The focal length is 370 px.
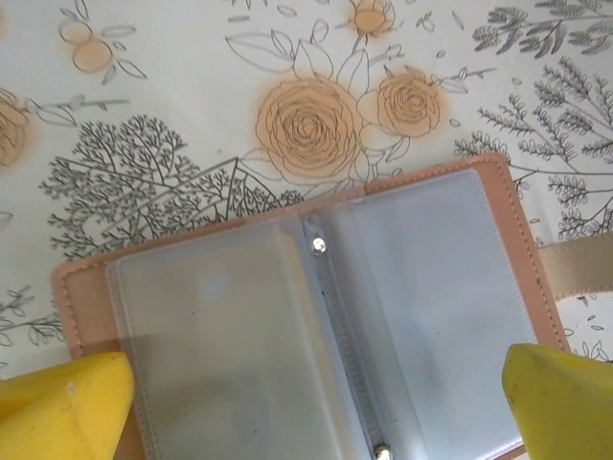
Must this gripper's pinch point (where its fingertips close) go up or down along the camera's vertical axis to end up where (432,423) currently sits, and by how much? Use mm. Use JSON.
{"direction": "down", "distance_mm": 30}

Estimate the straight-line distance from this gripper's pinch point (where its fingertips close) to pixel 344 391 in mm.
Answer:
35

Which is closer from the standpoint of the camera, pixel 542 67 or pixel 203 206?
pixel 203 206

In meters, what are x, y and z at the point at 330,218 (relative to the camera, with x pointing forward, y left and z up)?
(0.130, -0.007, 0.004)

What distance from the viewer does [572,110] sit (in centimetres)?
16.1

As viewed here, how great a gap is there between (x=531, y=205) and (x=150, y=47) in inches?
6.17

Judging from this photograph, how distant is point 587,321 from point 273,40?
0.165 m

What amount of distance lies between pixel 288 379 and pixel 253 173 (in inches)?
2.72

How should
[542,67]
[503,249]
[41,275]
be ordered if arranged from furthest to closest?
[542,67]
[503,249]
[41,275]

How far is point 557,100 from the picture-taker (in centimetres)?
16.1

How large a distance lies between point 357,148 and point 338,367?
0.078 metres

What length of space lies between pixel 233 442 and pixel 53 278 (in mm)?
74

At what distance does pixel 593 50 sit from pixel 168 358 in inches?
8.59

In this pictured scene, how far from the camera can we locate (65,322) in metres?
0.112

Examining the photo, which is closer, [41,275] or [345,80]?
[41,275]

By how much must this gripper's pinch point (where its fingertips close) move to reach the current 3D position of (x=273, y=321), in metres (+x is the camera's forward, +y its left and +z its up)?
(0.026, 0.013, 0.005)

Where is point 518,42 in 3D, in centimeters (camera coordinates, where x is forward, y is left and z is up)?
(16.1, -9.1, 8.2)

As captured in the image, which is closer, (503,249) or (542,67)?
(503,249)

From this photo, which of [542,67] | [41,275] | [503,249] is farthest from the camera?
[542,67]

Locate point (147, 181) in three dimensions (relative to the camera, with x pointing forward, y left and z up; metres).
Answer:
(0.123, 0.054, 0.016)

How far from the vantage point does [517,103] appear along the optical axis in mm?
156

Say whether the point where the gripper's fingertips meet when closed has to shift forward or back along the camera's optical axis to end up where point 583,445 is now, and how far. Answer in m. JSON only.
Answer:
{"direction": "back", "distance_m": 0.027}

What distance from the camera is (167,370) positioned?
0.112 m

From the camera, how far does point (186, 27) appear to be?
13.4cm

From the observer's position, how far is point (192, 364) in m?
0.113

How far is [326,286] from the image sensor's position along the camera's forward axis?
12.7 centimetres

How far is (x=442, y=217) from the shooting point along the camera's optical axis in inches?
5.39
